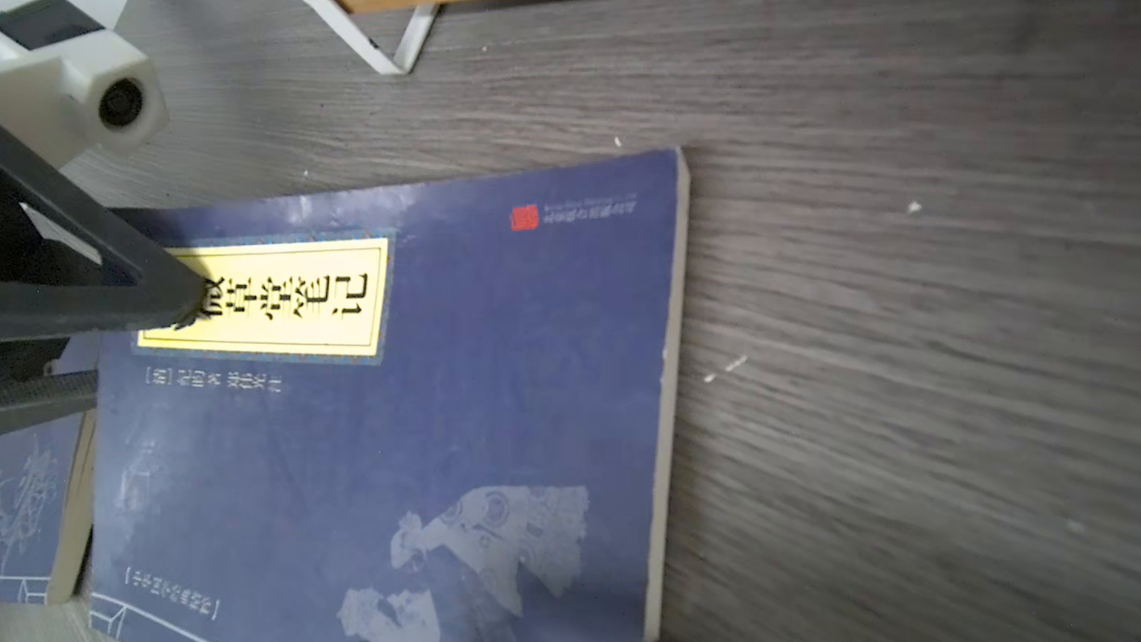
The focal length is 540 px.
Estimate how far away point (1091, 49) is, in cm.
9.1
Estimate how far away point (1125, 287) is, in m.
0.080
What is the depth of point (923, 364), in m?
0.090
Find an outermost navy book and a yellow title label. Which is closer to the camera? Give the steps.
Outermost navy book: pixel (385, 453), depth ≈ 12.9 cm
Yellow title label: pixel (294, 299), depth ≈ 15.4 cm
Compare the depths: 12.9 < 15.4
Closer to the camera: outermost navy book
